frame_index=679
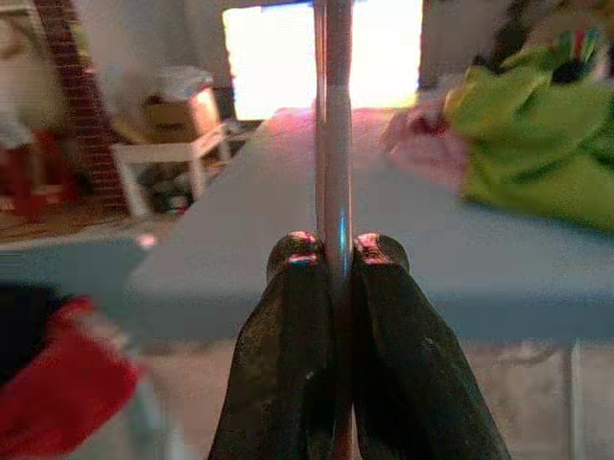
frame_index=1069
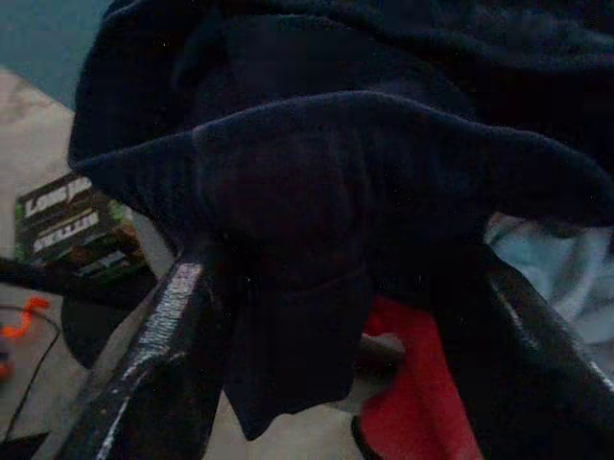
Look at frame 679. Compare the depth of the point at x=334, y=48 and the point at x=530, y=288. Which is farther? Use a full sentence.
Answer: Comparing the point at x=334, y=48 with the point at x=530, y=288, the object at greater depth is the point at x=530, y=288.
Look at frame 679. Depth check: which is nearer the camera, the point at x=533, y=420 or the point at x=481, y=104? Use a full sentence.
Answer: When the point at x=533, y=420 and the point at x=481, y=104 are compared by distance to the camera, the closer is the point at x=481, y=104.
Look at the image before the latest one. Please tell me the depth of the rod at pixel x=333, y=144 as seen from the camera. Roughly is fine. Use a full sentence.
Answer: The rod at pixel x=333, y=144 lies at roughly 9 cm from the camera.
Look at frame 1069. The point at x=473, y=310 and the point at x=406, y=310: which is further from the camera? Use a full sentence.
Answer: Checking the point at x=473, y=310 against the point at x=406, y=310, the farther from the camera turns out to be the point at x=406, y=310.
